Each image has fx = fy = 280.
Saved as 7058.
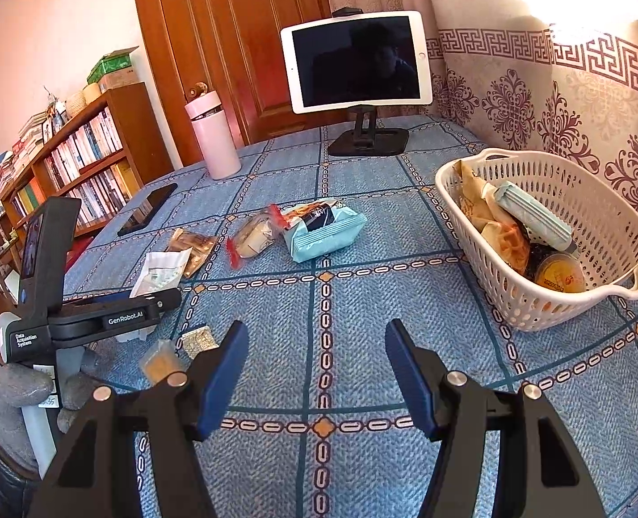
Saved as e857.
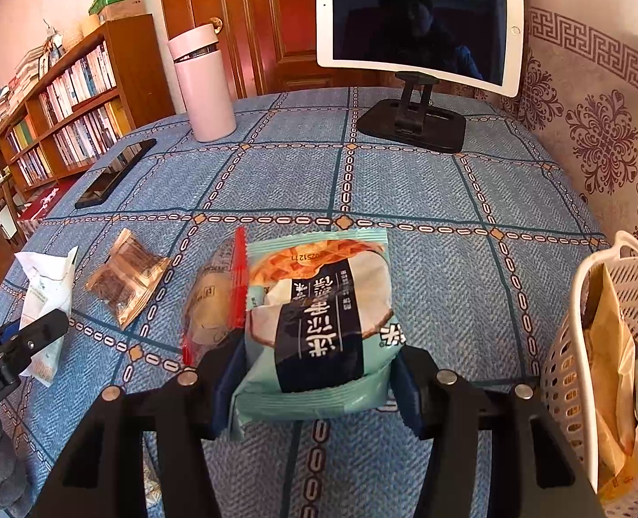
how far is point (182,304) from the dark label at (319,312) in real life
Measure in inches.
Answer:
4.8
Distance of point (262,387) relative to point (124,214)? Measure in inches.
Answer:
10.9
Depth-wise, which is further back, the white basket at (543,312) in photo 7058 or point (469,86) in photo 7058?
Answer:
point (469,86) in photo 7058
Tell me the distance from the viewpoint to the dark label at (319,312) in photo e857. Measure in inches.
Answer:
3.7
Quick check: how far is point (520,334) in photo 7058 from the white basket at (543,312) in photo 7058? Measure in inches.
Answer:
2.1
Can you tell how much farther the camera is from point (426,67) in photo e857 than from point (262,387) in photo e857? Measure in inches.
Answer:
5.9
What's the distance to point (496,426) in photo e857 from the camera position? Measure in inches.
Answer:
2.3
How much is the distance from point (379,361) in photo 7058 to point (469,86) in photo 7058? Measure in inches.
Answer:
19.6
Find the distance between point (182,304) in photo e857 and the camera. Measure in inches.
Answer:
6.7
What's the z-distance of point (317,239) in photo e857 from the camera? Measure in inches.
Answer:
5.4
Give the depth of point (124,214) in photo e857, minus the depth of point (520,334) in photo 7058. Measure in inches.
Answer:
4.0
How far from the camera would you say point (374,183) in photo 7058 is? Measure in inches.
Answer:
13.7
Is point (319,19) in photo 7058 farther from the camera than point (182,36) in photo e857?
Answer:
Yes
